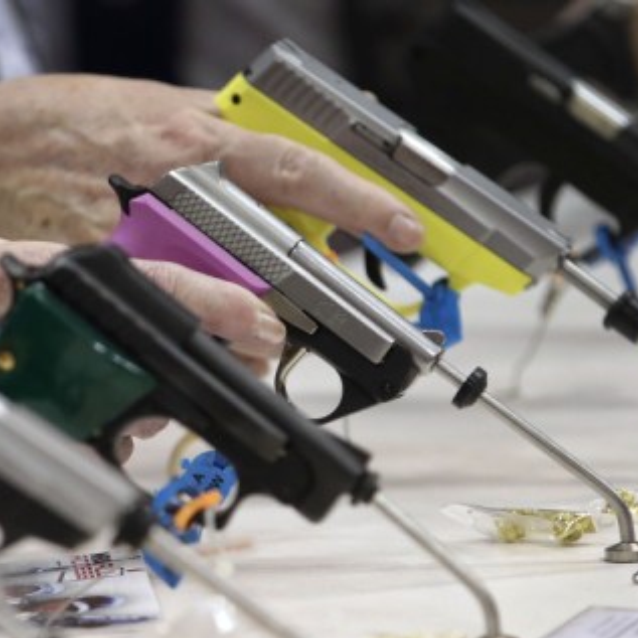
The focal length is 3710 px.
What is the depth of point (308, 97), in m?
1.67
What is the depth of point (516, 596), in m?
1.44
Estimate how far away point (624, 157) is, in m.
2.00
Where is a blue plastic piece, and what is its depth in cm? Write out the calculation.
Pixel: (186, 490)
Edges: (153, 572), (216, 451)
Span in pixels = √((216 − 153)² + (572 − 451)²) = 136 px
Physical span ≈ 5.2 cm
Depth = focal length × physical span / span in pixels = 3710 × 5.2 / 136 = 141.9 cm
